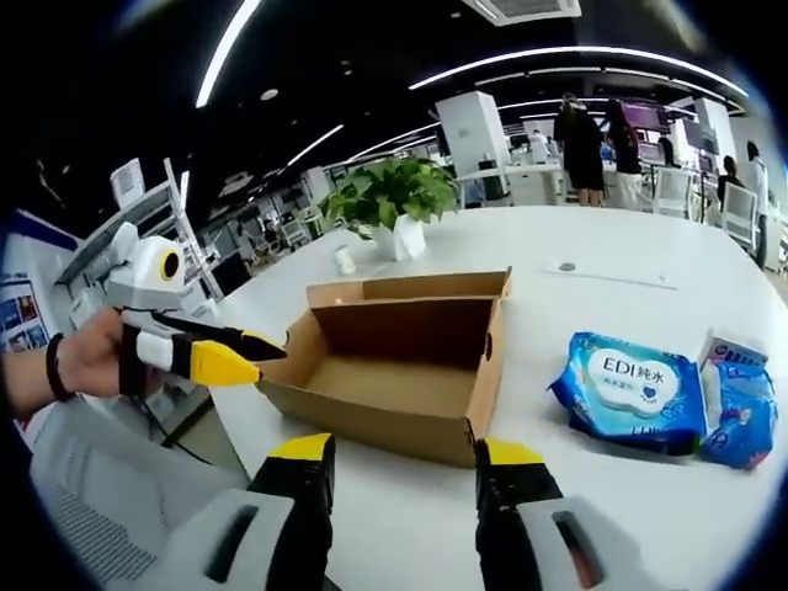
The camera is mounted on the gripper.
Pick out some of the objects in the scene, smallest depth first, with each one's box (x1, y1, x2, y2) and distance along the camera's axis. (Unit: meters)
- brown cardboard box: [259, 271, 510, 467]; 0.349 m
- green potted plant: [325, 158, 456, 260]; 0.610 m
- small white bottle: [334, 245, 357, 276]; 0.764 m
- white chair: [297, 206, 325, 240]; 4.946 m
- white chair: [282, 219, 310, 250]; 5.140 m

